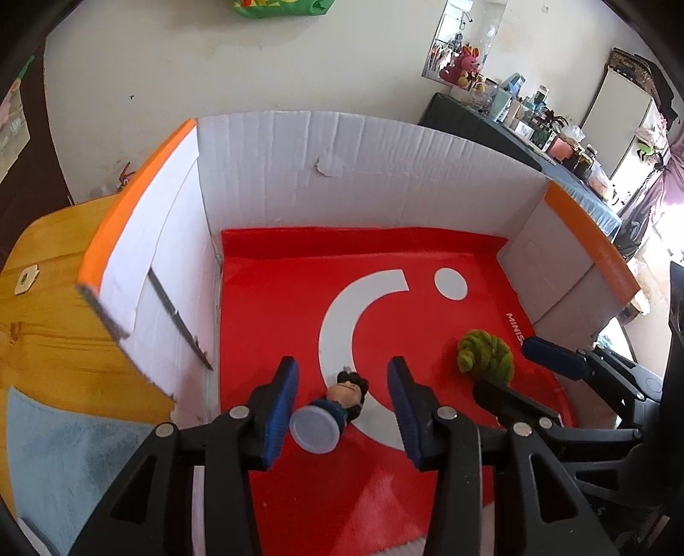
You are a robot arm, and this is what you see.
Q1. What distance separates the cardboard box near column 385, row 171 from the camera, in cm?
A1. about 15.5 cm

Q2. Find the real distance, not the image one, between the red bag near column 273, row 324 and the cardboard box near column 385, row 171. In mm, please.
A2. about 122 mm

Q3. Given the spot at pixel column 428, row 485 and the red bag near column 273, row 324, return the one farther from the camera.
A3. the red bag near column 273, row 324

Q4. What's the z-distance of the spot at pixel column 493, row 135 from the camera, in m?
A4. about 0.667 m

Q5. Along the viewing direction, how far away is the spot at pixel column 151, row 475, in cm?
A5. about 4.6 cm

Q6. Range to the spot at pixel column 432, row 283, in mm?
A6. about 206 mm

